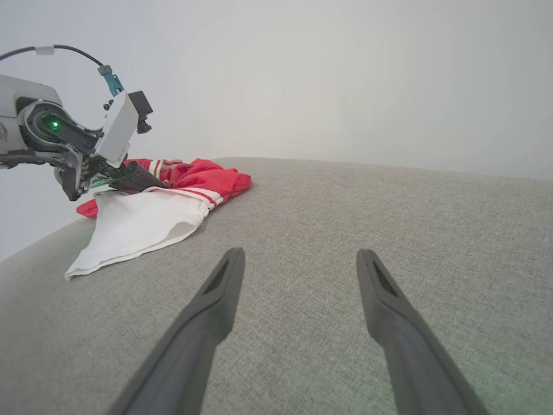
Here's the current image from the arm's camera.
**Question:** depth from camera for the garment at column 159, row 214
(A) 12 inches
(B) 26 inches
(C) 6 inches
(D) 56 inches
**Answer:** A

**Question:** what is distance of the surface at column 213, row 196 to the camera
(A) 22 inches
(B) 12 inches
**Answer:** B

**Question:** Depth reading at the surface at column 49, row 350?
(A) 14 inches
(B) 8 inches
**Answer:** B

**Question:** For the surface at column 289, row 20 and the surface at column 301, row 267, which is farther from the camera?
(A) the surface at column 301, row 267
(B) the surface at column 289, row 20
**Answer:** B

**Question:** Estimate depth: the surface at column 10, row 280.
(A) 14 inches
(B) 24 inches
**Answer:** A

**Question:** how far away is the surface at column 371, row 226 from the camera in this shot
(A) 29 inches
(B) 8 inches
(C) 15 inches
**Answer:** B

**Question:** depth from camera for the surface at column 236, row 393
(A) 8 inches
(B) 5 inches
(C) 3 inches
**Answer:** B

**Question:** The surface at column 301, row 267 is how far from the garment at column 159, row 214?
(A) 11 inches
(B) 7 inches
**Answer:** B

